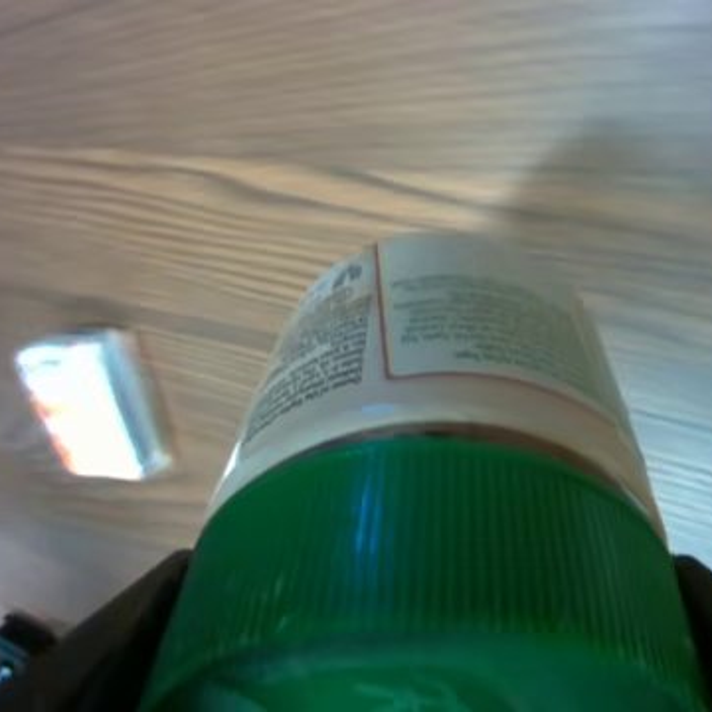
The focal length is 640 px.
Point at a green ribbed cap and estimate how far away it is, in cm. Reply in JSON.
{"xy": [428, 574], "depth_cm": 6.1}
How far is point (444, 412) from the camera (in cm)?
7.7
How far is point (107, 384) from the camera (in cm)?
30.8
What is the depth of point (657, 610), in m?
0.070
